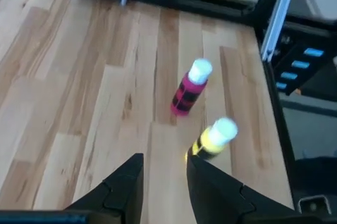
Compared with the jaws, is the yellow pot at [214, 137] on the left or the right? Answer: right
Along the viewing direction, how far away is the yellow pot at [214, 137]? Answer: 266 millimeters
